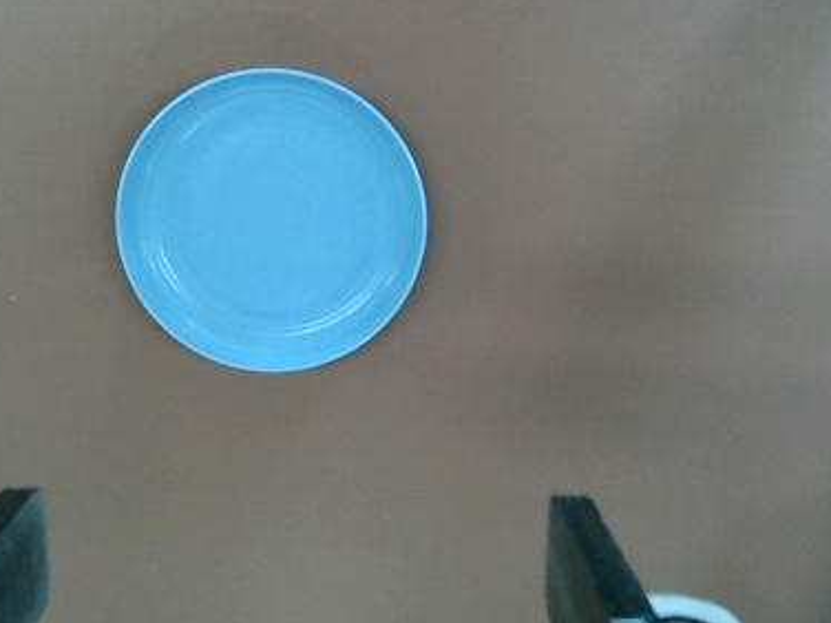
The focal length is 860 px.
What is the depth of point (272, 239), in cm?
57.2
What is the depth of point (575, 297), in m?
0.58
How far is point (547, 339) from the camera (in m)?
0.59
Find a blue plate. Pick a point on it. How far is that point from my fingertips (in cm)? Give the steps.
Where the fingertips would meet: at (305, 515), depth ≈ 16.4 cm
Blue plate: at (270, 206), depth ≈ 56.8 cm
Forward = object depth - fingertip depth = 56.8 - 16.4 = 40.4 cm
Right of the fingertips ≈ -4.9 cm
Down from the fingertips ≈ -5.8 cm
Total distance = √(forward² + right² + down²) = √(40.4² + (-4.9)² + (-5.8)²) = 41.1 cm
